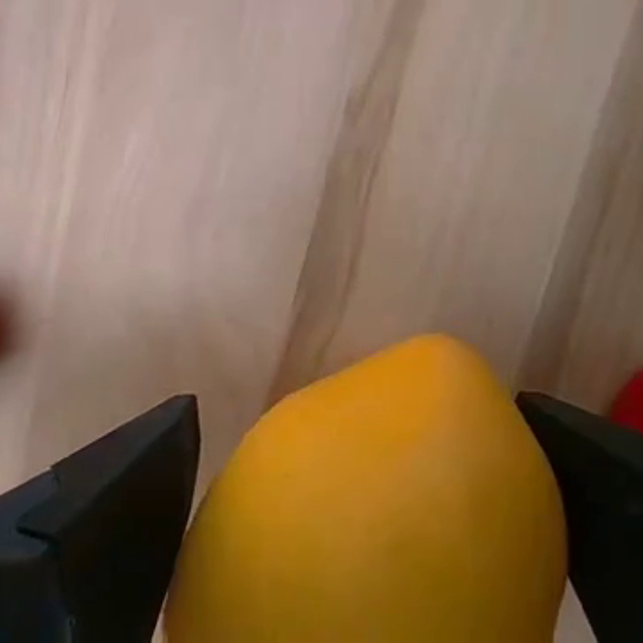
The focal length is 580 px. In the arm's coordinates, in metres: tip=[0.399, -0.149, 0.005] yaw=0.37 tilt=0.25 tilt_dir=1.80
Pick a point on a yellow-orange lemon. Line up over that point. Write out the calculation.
Yellow-orange lemon: at (386, 483)
Where the gripper would land: (354, 429)
Gap right in the image ≈ -0.001 m
Gap up in the image ≈ 0.004 m
Image right, in the arm's axes = (cos(yaw), sin(yaw)) = (cos(0.37), sin(0.37)) = (0.932, 0.362)
Image up, in the arm's axes = (-sin(yaw), cos(yaw)) = (-0.362, 0.932)
Move = gap right × image right + gap up × image up = -0.001 × (0.932, 0.362) + 0.004 × (-0.362, 0.932) = (-0.002, 0.003) m
New position = tip + move = (0.399, -0.149) + (-0.002, 0.003) = (0.397, -0.146) m
Length of the move = √((-0.002)² + 0.003²) = 0.004 m
Lined up to begin with (within 0.02 m)? 0.004 < 0.02, so yes
